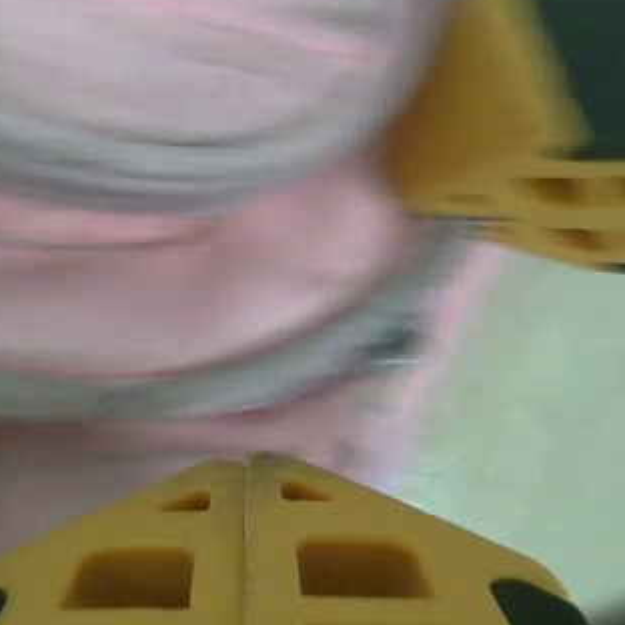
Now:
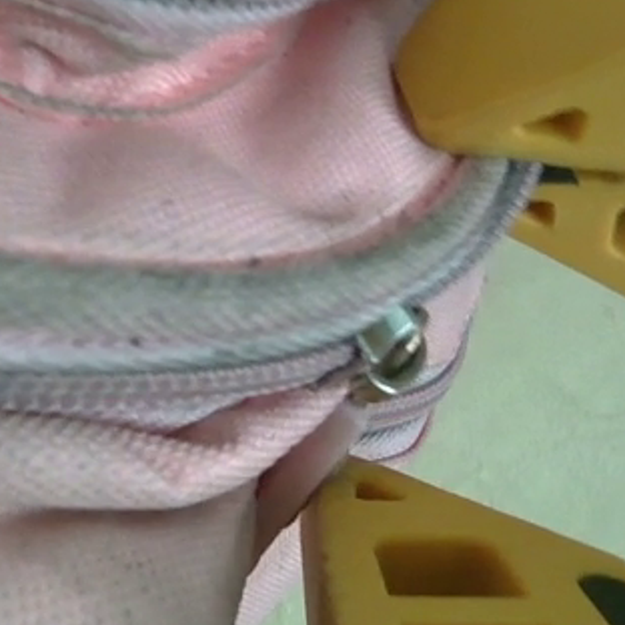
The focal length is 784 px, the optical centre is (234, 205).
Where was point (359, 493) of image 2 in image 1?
on the gripper
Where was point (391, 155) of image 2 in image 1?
moved
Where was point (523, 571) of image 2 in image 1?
on the gripper
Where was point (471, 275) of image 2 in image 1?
moved
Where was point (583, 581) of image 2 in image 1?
on the gripper
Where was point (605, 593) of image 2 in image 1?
on the gripper
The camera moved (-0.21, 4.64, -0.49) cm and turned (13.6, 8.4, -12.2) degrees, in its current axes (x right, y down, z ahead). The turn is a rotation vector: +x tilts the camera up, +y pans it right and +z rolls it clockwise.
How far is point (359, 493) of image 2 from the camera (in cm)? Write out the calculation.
In image 1: it moves with the camera, so can't triangulate
Depth by eye ~ 8.2 cm
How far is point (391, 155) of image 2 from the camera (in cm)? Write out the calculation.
In image 1: it moved, so can't triangulate
Depth by eye ~ 7.7 cm
